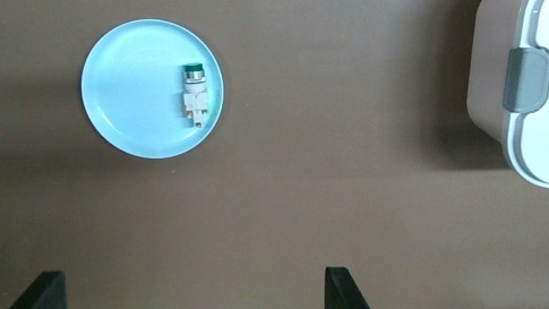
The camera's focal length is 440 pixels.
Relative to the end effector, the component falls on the left.
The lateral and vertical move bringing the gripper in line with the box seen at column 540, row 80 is 317 millimeters right and 71 millimeters up.
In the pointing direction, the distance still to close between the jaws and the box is 267 millimeters.
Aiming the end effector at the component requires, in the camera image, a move up.
